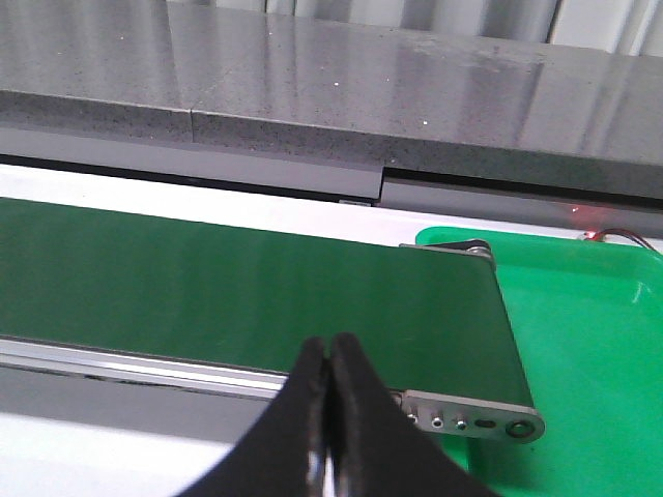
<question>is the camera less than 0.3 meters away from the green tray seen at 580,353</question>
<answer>No.</answer>
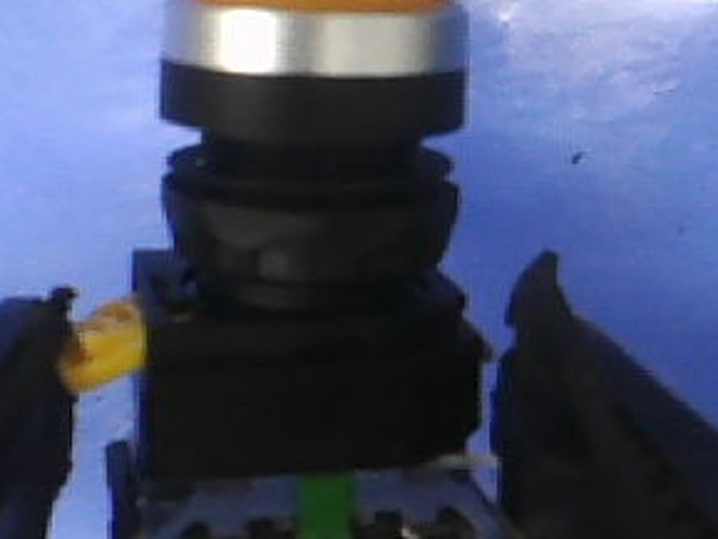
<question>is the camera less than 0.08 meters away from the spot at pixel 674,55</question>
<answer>No.</answer>
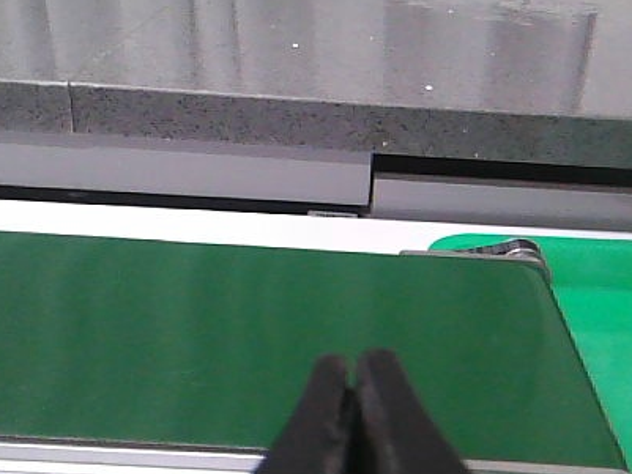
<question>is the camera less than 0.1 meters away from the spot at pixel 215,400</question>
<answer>No.</answer>
